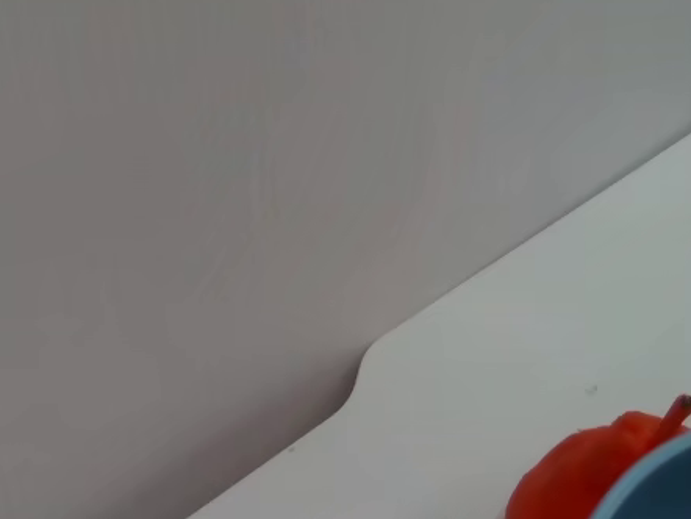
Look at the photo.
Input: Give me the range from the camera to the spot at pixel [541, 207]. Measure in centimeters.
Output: 56.9 centimeters.
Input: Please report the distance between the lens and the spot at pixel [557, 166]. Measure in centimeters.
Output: 56.8 centimeters.
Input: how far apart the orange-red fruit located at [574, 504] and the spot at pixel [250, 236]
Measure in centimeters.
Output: 16.5 centimeters.
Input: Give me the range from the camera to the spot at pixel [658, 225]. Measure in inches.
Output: 22.6 inches.
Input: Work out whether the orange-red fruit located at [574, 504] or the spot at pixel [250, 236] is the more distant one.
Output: The spot at pixel [250, 236].
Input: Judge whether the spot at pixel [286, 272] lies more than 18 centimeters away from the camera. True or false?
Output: True.
